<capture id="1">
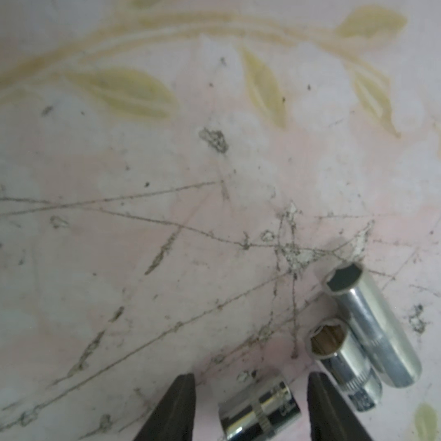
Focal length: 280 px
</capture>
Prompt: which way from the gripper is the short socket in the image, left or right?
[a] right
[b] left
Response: a

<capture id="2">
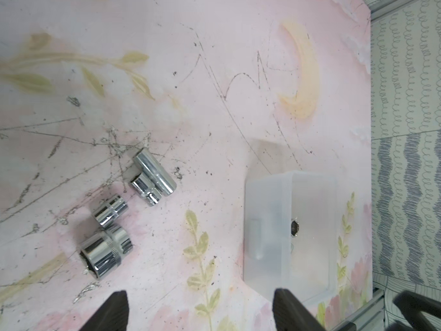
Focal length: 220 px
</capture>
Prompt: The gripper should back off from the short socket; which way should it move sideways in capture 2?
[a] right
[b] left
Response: a

